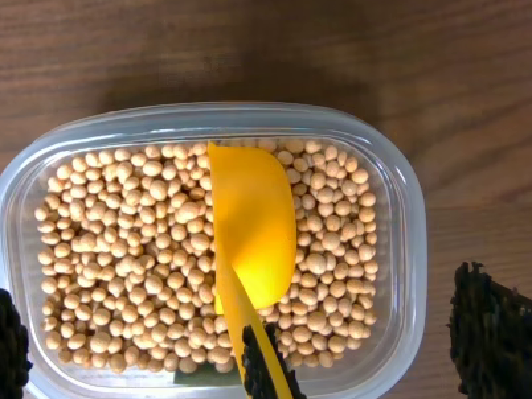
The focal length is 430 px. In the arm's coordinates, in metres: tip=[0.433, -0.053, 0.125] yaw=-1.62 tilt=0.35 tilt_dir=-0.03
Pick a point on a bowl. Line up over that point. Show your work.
Bowl: at (343, 386)
Where the gripper would land: (225, 266)
Gap right in the picture ≈ 0.046 m
Gap up in the picture ≈ -0.055 m
Picture right, in the arm's axes = (cos(yaw), sin(yaw)) = (cos(-1.62), sin(-1.62)) = (-0.049, -0.999)
Picture up, in the arm's axes = (-sin(yaw), cos(yaw)) = (0.999, -0.049)
Move = gap right × picture right + gap up × picture up = 0.046 × (-0.049, -0.999) + (-0.055) × (0.999, -0.049) = (-0.057, -0.043) m
Goal = tip + move = (0.433, -0.053) + (-0.057, -0.043) = (0.376, -0.096) m
Length of the move = √((-0.057)² + (-0.043)²) = 0.071 m
Lined up already (within 0.02 m)? 0.071 ≥ 0.02, so no
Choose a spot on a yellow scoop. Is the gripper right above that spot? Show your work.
Yellow scoop: at (252, 192)
Where the gripper would land: (225, 266)
Gap right in the picture ≈ 0.009 m
Gap up in the picture ≈ 0.023 m
Picture right, in the arm's axes = (cos(yaw), sin(yaw)) = (cos(-1.62), sin(-1.62)) = (-0.049, -0.999)
Picture up, in the arm's axes = (-sin(yaw), cos(yaw)) = (0.999, -0.049)
Move = gap right × picture right + gap up × picture up = 0.009 × (-0.049, -0.999) + 0.023 × (0.999, -0.049) = (0.023, -0.010) m
Goal = tip + move = (0.433, -0.053) + (0.023, -0.010) = (0.456, -0.063) m
Length of the move = √(0.023² + (-0.010)²) = 0.025 m
Lined up (within 0.02 m)? 0.025 ≥ 0.02, so no
